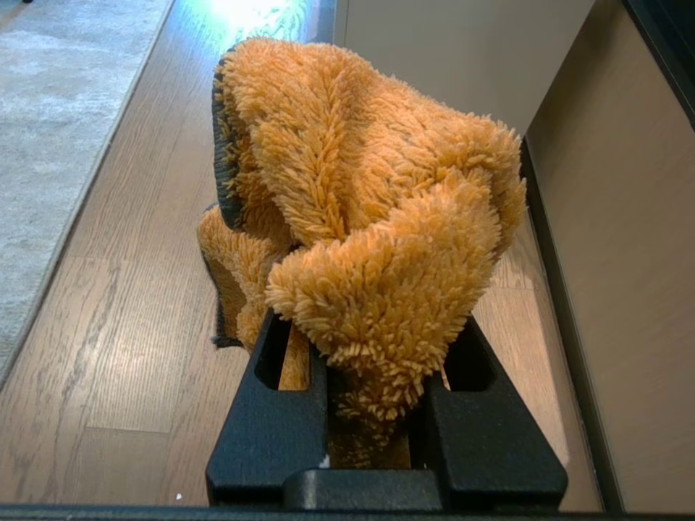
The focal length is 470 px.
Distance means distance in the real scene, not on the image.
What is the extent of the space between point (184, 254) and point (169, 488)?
0.408 meters

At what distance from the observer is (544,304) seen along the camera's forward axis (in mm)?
892

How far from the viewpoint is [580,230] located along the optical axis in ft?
2.641

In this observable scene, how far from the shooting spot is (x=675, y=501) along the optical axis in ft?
1.834

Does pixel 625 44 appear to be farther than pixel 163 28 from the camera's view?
No

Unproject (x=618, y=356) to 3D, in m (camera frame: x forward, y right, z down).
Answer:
(0.680, 0.387, 0.137)

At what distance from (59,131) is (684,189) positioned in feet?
3.788

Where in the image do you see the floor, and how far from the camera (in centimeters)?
(146, 238), 86.7 centimeters

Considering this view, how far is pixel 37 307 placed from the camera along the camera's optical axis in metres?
0.761

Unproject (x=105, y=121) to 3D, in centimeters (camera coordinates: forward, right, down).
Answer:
(102.1, -56.2, -32.1)

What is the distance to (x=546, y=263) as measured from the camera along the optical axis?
2.971 feet

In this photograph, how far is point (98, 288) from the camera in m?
0.797

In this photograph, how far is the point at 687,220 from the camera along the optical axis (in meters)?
0.572

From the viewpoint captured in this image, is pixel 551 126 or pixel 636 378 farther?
pixel 551 126

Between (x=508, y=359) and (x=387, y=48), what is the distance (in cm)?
57.6

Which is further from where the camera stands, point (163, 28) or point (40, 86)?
point (163, 28)

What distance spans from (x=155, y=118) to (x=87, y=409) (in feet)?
2.212

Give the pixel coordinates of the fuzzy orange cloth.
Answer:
(363, 188)

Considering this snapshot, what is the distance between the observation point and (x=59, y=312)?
2.500 ft
